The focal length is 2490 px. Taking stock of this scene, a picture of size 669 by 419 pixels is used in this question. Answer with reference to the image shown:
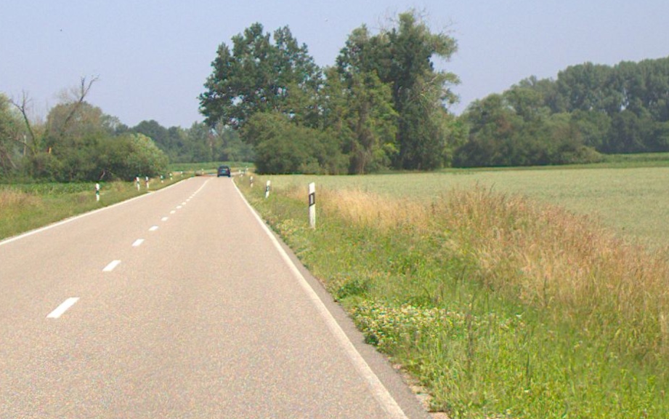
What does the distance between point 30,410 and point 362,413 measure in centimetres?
211

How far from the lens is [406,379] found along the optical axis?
18.2 meters

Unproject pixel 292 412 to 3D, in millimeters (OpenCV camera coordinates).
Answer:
(-263, 1268, 15651)

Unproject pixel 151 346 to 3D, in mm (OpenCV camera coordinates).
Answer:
(-1560, 1164, 21216)

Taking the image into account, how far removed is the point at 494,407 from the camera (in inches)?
588

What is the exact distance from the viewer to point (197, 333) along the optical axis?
75.4 ft

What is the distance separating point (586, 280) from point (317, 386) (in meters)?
7.12

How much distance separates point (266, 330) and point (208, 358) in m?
3.55

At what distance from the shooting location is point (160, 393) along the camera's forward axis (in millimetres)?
16840

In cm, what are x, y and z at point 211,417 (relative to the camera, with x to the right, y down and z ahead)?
(-76, 127, 1529)

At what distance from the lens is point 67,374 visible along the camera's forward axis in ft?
60.6

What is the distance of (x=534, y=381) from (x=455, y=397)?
101 inches

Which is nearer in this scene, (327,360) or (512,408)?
(512,408)

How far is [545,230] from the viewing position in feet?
100

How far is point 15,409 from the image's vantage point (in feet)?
51.4

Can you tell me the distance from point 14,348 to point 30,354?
0.99 meters

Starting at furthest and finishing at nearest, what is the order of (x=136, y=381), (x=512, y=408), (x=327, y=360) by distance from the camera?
(x=327, y=360) > (x=136, y=381) > (x=512, y=408)

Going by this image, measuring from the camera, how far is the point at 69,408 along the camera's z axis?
51.7ft

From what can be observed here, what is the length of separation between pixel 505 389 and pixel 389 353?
4614 mm

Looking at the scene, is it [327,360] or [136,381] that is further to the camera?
[327,360]

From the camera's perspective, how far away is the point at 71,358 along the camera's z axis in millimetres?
19932

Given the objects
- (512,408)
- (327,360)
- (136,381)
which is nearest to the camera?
(512,408)
